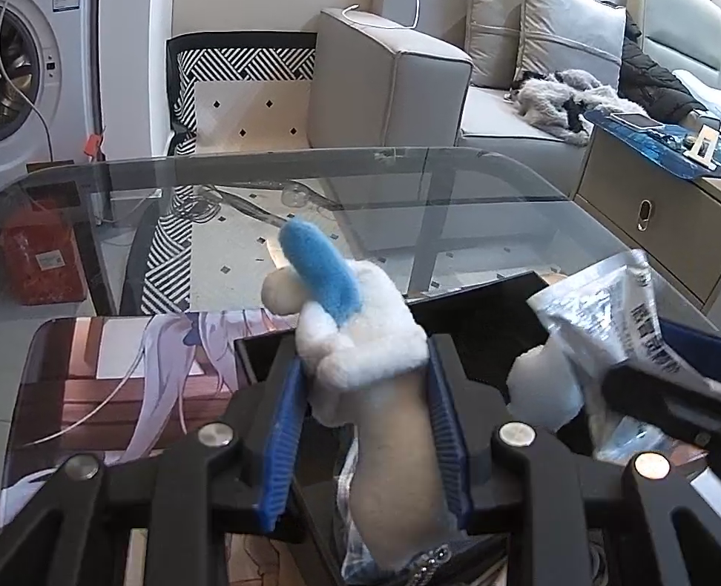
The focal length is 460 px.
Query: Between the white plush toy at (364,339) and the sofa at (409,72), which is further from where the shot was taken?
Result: sofa
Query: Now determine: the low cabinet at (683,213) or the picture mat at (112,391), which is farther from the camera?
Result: low cabinet
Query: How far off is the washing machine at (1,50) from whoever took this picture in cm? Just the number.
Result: 69
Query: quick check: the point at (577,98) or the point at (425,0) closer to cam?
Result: point at (577,98)
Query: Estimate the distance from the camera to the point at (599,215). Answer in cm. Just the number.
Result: 87
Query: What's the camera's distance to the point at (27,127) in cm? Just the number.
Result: 82
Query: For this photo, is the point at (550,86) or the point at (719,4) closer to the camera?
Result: point at (550,86)
